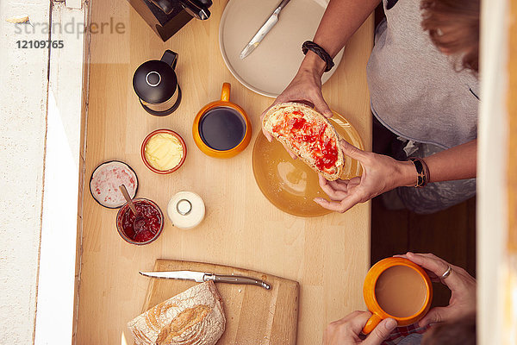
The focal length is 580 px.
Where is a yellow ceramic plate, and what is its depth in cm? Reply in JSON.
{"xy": [297, 174], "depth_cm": 102.4}
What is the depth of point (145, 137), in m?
1.03
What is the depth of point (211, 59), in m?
1.05
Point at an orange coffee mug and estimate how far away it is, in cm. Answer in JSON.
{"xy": [396, 292], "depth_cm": 87.8}
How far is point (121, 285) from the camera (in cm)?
99.9
